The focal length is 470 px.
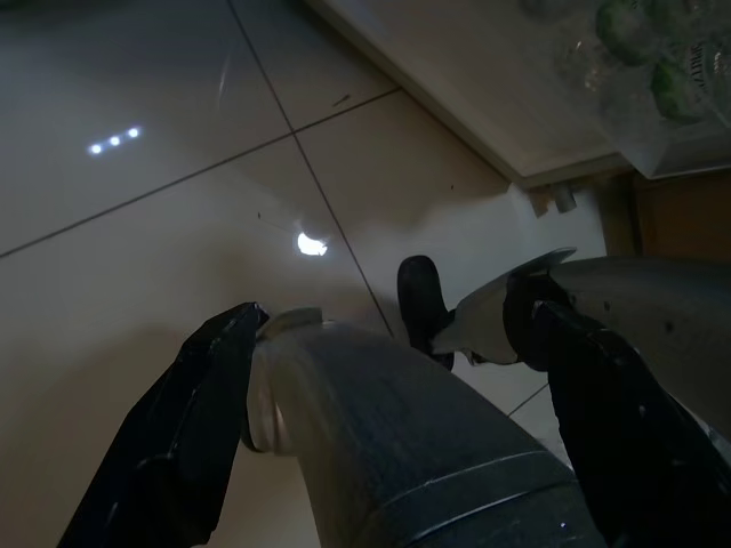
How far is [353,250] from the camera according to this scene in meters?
0.657

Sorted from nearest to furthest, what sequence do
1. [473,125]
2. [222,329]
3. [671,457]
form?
[671,457]
[222,329]
[473,125]

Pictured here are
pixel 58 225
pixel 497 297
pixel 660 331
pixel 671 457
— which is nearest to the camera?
pixel 671 457

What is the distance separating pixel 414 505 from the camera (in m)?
0.112

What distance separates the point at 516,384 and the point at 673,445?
710mm

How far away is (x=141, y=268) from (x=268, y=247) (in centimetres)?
15.5

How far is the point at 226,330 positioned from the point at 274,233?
533mm

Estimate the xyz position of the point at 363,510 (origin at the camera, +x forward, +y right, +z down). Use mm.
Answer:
(117, -2, 60)

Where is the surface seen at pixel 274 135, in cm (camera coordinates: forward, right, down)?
(62.3, -12.8, -18.4)

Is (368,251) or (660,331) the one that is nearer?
(660,331)

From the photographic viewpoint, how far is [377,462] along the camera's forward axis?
12.6 centimetres

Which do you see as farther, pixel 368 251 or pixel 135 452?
pixel 368 251

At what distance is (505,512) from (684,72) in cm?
37.4

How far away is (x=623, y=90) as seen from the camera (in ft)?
1.239

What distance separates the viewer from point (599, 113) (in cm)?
40.6

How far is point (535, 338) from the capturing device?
111mm

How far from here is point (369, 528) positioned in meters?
0.112

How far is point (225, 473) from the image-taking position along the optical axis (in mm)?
87

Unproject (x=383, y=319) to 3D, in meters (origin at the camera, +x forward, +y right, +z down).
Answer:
(0.669, 0.018, 0.066)

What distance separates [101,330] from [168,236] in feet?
0.435

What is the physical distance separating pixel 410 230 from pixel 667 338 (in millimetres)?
459

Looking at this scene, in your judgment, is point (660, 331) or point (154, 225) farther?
point (154, 225)

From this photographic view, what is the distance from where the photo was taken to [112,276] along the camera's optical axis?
546 mm
